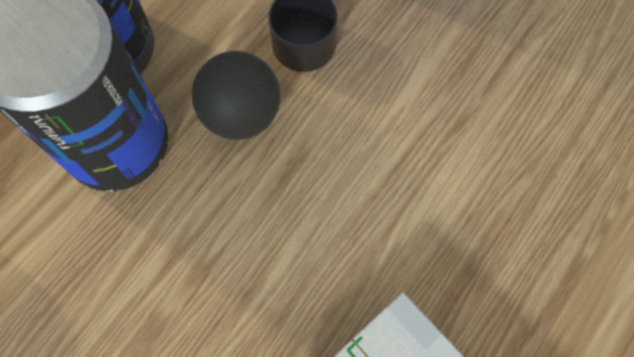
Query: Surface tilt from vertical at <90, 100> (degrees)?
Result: 0 degrees.
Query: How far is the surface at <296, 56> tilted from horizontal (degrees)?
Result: 90 degrees.
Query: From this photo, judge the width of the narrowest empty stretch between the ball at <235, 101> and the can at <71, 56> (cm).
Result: 2.1 cm.
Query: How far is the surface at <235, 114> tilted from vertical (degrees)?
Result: 39 degrees.
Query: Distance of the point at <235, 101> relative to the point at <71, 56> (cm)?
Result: 9.7 cm.
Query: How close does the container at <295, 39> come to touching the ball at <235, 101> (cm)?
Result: 1.8 cm.
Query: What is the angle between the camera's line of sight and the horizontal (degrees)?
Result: 71 degrees.
